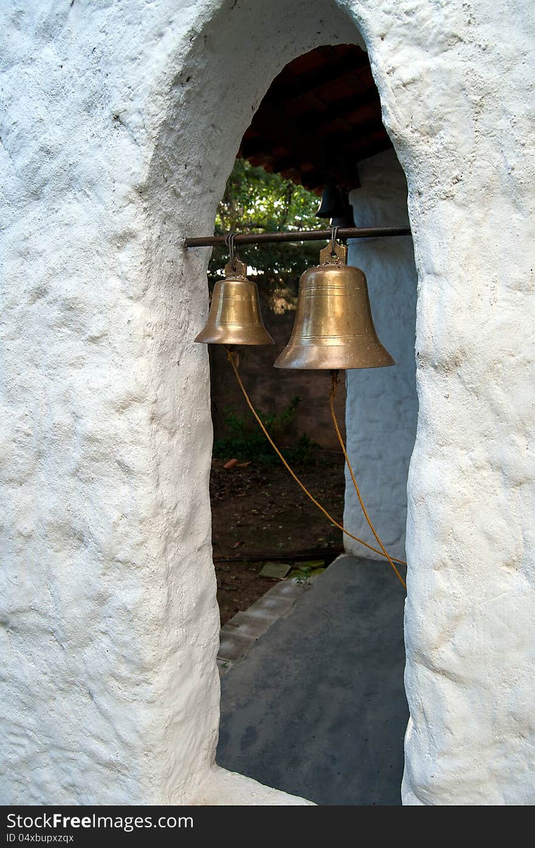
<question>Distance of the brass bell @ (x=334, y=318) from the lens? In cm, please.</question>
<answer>201.8 cm</answer>
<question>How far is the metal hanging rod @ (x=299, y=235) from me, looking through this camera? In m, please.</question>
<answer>2.010 m</answer>
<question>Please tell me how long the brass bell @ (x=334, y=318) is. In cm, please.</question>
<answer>30.6 cm</answer>
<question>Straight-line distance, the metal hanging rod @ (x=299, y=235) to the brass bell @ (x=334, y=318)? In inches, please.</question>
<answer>8.3 in</answer>
